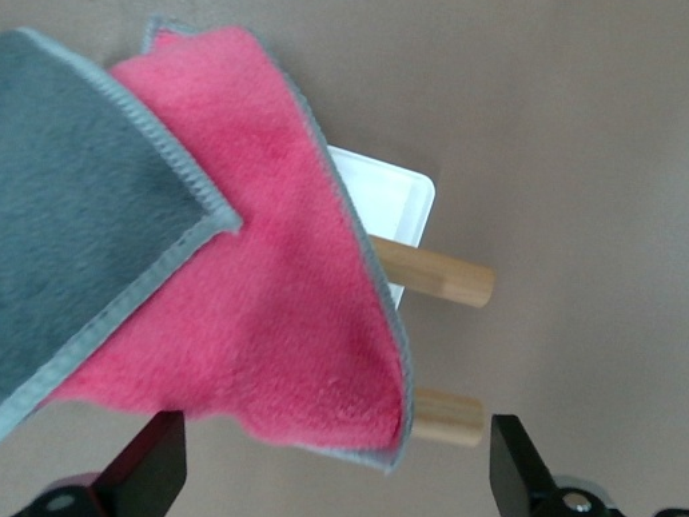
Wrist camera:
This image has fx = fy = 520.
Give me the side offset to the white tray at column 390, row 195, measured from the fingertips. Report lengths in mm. Right: 20 millimetres.
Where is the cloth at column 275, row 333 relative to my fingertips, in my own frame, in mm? Left: 17 millimetres; up: 34 millimetres; back: 14 millimetres.
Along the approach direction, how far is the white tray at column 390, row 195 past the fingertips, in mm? 116 millimetres.
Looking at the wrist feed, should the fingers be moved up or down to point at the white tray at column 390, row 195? Up.
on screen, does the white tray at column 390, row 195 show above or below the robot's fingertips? Above.
